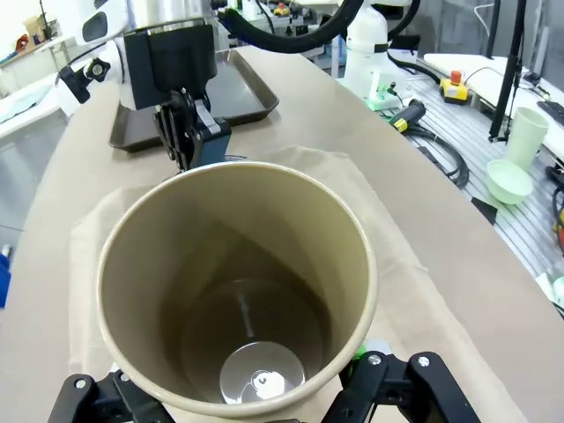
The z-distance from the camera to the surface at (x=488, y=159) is 0.647 m.
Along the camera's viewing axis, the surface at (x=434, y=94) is 0.887 m out.
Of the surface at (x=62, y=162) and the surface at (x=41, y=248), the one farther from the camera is the surface at (x=62, y=162).
